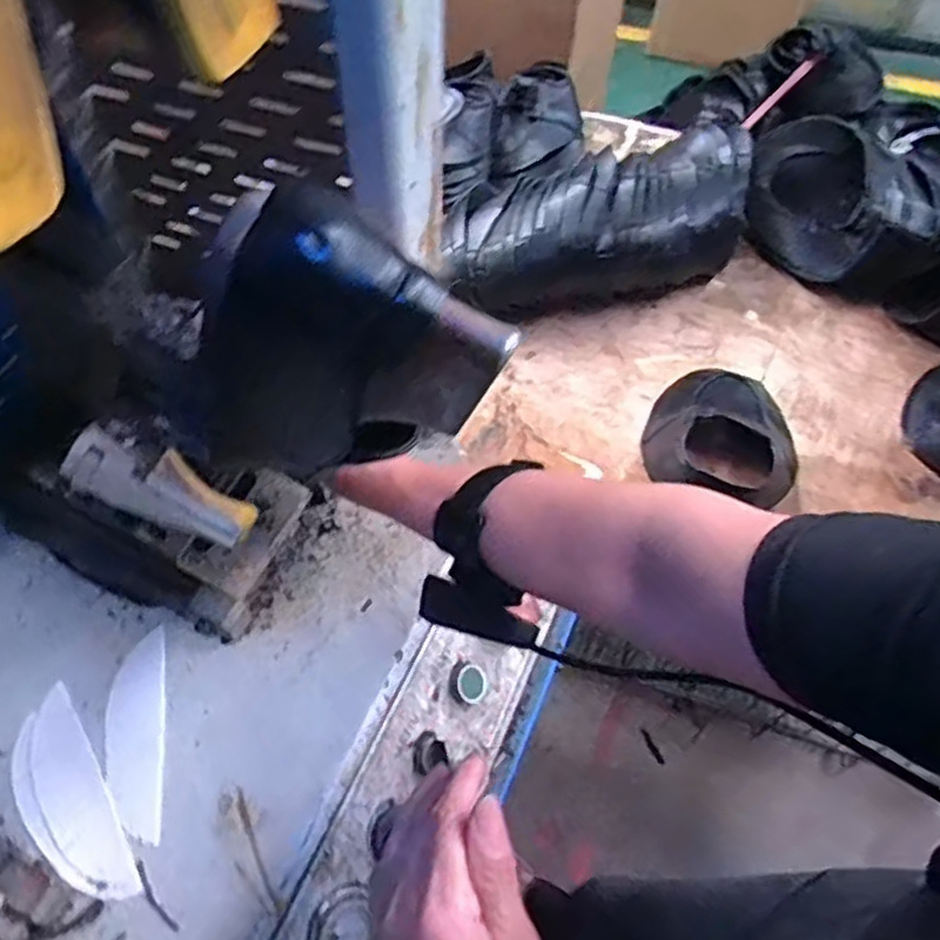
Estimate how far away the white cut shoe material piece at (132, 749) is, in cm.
54.6
